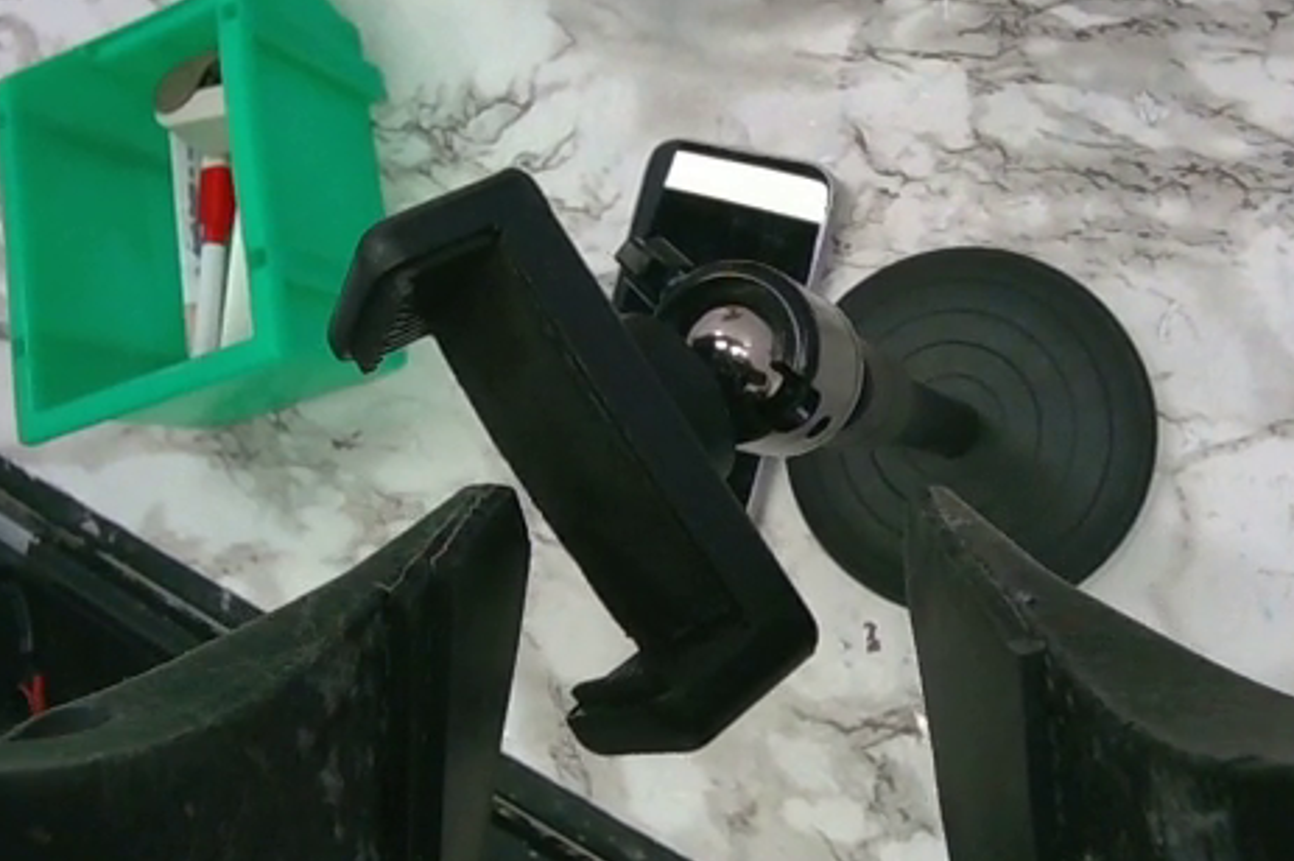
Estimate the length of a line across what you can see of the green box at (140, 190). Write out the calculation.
Actual span: about 13.3 cm
Opposite edges: (3, 200), (377, 174)
Apparent span = sqrt((377 - 3)^2 + (200 - 174)^2) = 375 px
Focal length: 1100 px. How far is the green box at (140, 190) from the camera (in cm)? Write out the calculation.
Depth = focal length * actual span / apparent span = 1100 * 13.3 / 375 = 39.0 cm
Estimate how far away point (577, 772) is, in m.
0.377
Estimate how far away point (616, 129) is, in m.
0.399
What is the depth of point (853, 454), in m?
0.341
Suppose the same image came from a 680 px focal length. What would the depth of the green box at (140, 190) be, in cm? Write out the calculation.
Depth = focal length * actual span / apparent span = 680 * 13.3 / 375 = 24.1 cm
